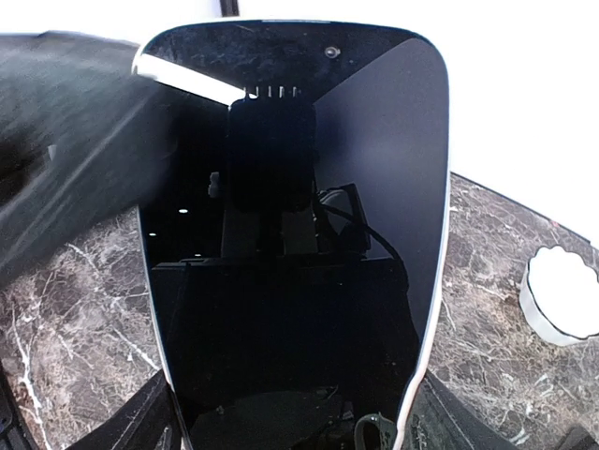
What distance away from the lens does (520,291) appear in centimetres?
33.1

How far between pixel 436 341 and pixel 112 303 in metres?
0.397

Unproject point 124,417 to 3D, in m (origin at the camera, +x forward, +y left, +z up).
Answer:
(0.063, 0.042, -0.048)

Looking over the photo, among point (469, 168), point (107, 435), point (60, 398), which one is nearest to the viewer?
point (107, 435)

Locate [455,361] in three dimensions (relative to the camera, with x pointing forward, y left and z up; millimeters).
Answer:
(294, -177, -146)

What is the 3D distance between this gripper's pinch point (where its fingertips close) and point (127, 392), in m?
0.293

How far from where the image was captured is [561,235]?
1.301 ft

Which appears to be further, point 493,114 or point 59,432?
point 493,114

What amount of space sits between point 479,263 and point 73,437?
1.776ft

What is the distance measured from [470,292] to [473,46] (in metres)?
0.360

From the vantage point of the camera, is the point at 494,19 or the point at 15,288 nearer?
the point at 494,19

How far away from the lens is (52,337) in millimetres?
328

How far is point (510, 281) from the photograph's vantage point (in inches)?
13.89

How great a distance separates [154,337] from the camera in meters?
0.334

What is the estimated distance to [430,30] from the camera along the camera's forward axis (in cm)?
40.9

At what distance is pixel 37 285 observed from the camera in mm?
385

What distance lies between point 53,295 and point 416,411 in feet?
1.592

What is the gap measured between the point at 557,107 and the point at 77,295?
750mm

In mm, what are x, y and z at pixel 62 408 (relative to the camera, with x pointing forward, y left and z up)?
(265, 265, -211)

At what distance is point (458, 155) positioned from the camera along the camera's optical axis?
0.509m

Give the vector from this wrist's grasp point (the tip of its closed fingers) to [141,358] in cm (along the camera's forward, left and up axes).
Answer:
(22.2, 16.9, -9.8)

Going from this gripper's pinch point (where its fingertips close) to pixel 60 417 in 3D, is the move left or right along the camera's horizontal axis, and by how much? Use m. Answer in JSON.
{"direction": "left", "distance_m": 0.265}

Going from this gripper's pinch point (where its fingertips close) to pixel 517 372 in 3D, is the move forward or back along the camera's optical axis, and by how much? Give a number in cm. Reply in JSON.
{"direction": "forward", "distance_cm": 17.8}

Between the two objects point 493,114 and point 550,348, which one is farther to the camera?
point 493,114

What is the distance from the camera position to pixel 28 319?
0.344 m

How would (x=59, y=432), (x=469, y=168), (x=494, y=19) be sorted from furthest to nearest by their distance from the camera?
(x=469, y=168) → (x=494, y=19) → (x=59, y=432)

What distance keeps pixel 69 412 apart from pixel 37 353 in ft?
0.340
